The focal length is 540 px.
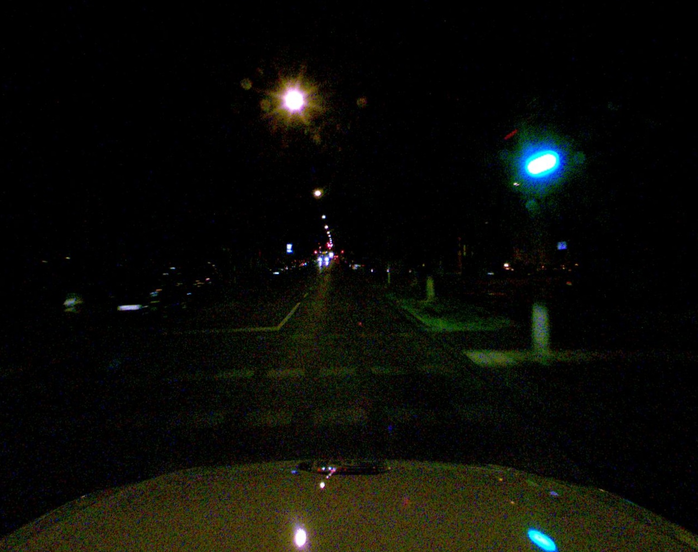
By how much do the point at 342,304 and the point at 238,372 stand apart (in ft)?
36.9

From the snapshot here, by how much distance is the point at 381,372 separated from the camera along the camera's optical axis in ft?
23.4

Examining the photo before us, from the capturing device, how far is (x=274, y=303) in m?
19.9

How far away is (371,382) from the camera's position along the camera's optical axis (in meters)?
6.61

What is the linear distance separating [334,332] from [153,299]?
5901mm

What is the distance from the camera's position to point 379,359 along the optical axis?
813cm

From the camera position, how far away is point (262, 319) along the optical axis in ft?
46.5

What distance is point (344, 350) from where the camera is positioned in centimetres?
895

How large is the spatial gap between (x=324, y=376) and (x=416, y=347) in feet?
8.30

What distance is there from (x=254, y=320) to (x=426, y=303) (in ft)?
18.3

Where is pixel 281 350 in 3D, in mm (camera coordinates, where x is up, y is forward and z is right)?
(-1256, 9198, -1157)

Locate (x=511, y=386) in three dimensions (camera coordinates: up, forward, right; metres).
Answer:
(-1.25, 6.22, 1.85)

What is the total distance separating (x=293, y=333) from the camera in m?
11.4

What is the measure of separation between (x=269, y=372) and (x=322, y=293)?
57.3 ft

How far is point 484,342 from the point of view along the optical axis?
9.24 m

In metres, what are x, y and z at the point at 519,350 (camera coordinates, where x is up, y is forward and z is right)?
(-1.13, 8.45, 2.63)

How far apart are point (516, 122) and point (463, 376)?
349 cm

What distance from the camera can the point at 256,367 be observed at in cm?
769
